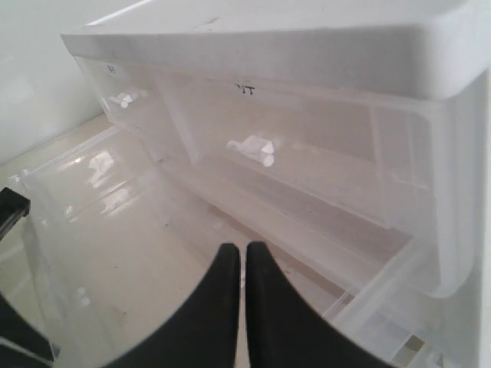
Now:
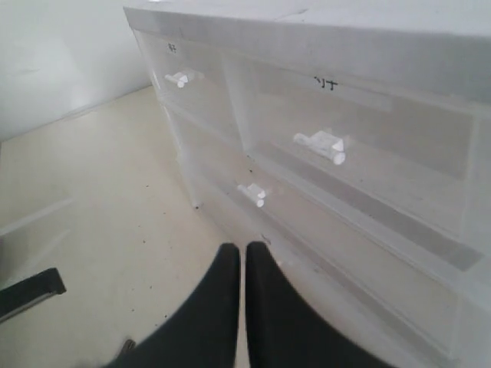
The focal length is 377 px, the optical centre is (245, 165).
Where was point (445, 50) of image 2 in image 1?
[327, 45]
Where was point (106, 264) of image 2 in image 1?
[78, 295]
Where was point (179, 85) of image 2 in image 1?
[123, 105]
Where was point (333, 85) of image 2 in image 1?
[251, 90]
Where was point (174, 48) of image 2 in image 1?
[113, 69]
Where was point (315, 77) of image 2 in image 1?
[236, 84]
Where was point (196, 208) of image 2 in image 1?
[166, 225]
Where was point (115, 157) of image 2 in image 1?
[83, 184]
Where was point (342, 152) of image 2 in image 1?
[271, 154]
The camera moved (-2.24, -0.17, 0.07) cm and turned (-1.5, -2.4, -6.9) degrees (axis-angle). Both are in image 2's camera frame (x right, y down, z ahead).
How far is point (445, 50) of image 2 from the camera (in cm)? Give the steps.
In image 1: (327, 45)
Lens distortion: small
With the camera's turn undone = (327, 45) rotated by (1.5, 2.4, 6.9) degrees = (359, 45)
Disparity in x = 359 − 445 = -86 px
Pixels from centre = 359 − 245 = 114 px
Depth = (focal length × move right − pixels from centre × move ahead) / disparity = (377 × (-2.24) − 114 × 0.07) / (-86) = (-844.48 − 7.98) / (-86) = -852.46 / (-86) = 9.9 cm
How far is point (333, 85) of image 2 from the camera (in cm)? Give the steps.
In image 1: (251, 90)
Lens distortion: small
With the camera's turn undone = (251, 90) rotated by (1.5, 2.4, 6.9) degrees = (276, 82)
Disparity in x = 276 − 333 = -57 px
Pixels from centre = 276 − 245 = 31 px
Depth = (focal length × move right − pixels from centre × move ahead) / disparity = (377 × (-2.24) − 31 × 0.07) / (-57) = (-844.48 − 2.17) / (-57) = -846.65 / (-57) = 14.9 cm
